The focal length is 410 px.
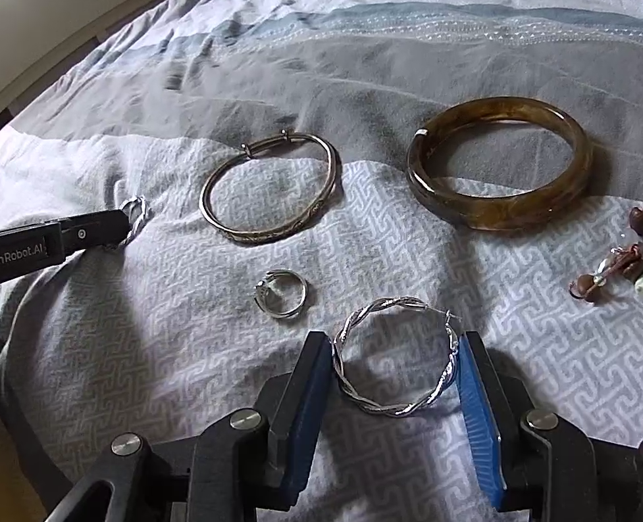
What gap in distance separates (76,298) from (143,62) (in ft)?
1.59

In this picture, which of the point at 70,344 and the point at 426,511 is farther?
the point at 70,344

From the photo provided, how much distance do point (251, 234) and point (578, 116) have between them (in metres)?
0.15

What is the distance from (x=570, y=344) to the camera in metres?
0.09

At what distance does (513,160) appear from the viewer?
0.14m

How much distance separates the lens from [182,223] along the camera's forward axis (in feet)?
0.63

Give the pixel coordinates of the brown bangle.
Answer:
(499, 180)

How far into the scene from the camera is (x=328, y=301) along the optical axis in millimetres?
135

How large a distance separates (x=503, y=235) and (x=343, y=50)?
0.21 metres

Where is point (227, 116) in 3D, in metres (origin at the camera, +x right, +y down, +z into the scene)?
(-0.062, -0.090, 0.242)

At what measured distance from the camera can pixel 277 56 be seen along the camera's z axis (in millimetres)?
309

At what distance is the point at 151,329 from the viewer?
0.15 metres

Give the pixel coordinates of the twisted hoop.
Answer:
(395,360)

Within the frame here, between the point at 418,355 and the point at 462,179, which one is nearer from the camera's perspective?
the point at 418,355

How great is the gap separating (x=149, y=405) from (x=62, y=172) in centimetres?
28.5

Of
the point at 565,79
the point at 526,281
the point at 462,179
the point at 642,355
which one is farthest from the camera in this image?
the point at 565,79

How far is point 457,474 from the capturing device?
84 mm

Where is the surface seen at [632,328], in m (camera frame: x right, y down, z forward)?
(0.084, 0.020, 0.086)

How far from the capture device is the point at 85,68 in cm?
69.7
